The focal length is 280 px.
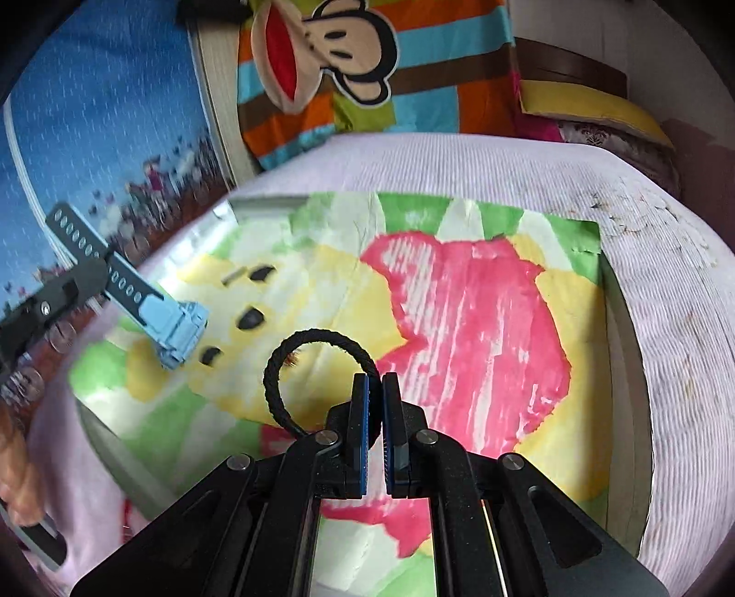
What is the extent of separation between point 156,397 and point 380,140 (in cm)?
40.2

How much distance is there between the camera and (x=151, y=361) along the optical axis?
17.0 cm

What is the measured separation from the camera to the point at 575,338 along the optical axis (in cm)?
14.5

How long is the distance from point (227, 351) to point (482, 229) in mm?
199

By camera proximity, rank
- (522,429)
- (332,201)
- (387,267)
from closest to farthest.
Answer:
(522,429)
(387,267)
(332,201)

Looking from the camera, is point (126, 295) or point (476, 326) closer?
point (126, 295)

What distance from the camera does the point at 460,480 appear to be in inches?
2.34

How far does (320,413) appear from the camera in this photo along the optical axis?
143 mm

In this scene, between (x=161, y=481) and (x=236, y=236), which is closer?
(x=161, y=481)

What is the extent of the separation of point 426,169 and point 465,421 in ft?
0.885

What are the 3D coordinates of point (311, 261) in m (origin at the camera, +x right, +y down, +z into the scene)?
(-0.045, -0.038, 0.217)

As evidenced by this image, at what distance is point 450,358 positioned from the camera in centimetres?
15.6

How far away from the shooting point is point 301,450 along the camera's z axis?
72 mm

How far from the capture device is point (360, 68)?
90.8 centimetres

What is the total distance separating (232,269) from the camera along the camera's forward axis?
0.742 ft

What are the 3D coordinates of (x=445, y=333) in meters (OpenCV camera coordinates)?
(0.046, 0.014, 0.166)

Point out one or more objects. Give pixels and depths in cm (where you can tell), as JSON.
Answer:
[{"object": "watch", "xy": [175, 326], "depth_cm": 12.4}, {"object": "hair tie", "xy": [294, 354]}, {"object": "bed", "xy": [680, 285]}, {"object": "pillow", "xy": [593, 106]}, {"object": "tray", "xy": [627, 349]}]

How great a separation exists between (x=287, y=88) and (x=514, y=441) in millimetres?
1335
